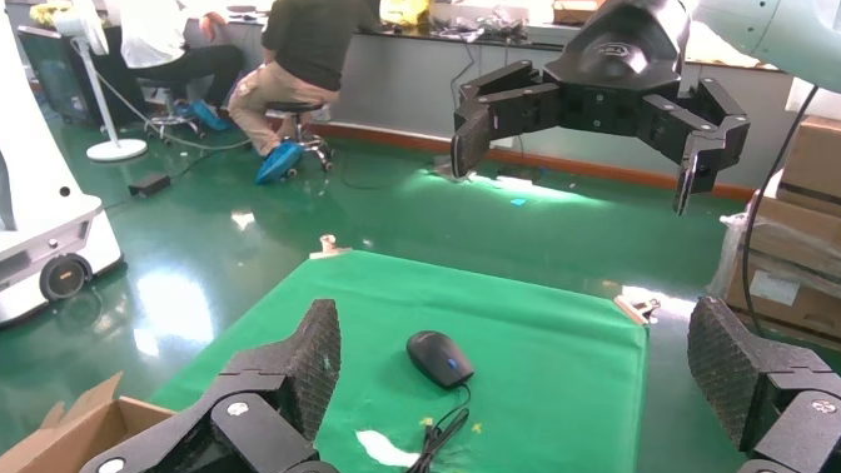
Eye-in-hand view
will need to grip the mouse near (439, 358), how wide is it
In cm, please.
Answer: I'd estimate 5.9 cm.
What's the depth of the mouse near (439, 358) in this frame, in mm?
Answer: 701 mm or so.
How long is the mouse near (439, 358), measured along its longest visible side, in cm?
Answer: 9.4 cm, roughly.
